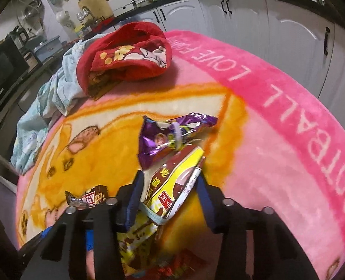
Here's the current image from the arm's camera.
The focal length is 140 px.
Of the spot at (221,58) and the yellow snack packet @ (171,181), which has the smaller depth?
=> That would be the yellow snack packet @ (171,181).
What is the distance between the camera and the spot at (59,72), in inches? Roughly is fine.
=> Its depth is about 11 inches.
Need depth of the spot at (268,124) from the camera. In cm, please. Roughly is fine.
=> It's roughly 13 centimetres from the lens.
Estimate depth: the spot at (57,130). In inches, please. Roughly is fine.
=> Around 11 inches.
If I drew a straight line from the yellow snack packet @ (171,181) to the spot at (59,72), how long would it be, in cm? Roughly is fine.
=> Close to 45 centimetres.
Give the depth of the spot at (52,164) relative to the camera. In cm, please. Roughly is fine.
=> It's about 21 centimetres away.
